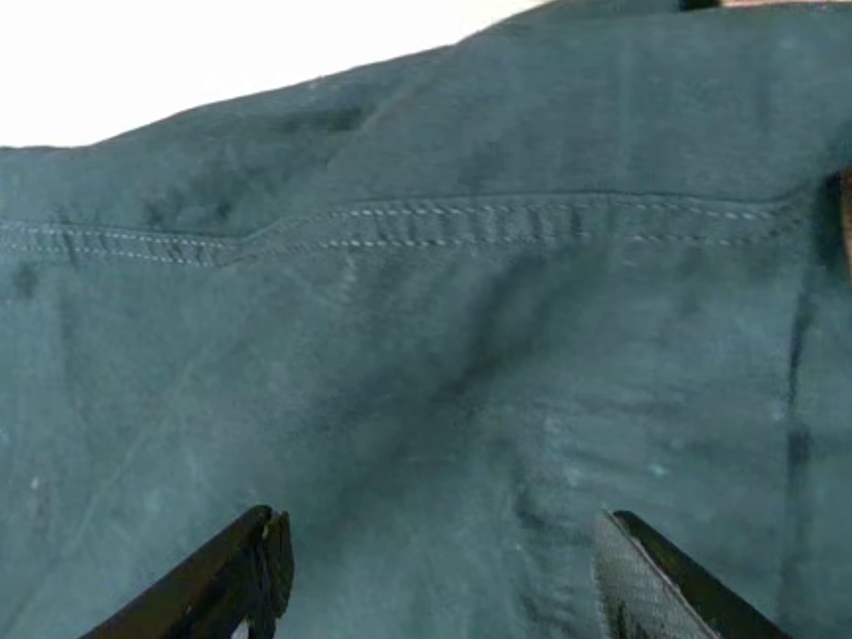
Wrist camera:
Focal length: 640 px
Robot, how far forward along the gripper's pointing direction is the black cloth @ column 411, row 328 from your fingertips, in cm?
8.3 cm
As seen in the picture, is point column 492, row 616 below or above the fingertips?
below
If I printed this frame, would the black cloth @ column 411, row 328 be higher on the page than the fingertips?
yes
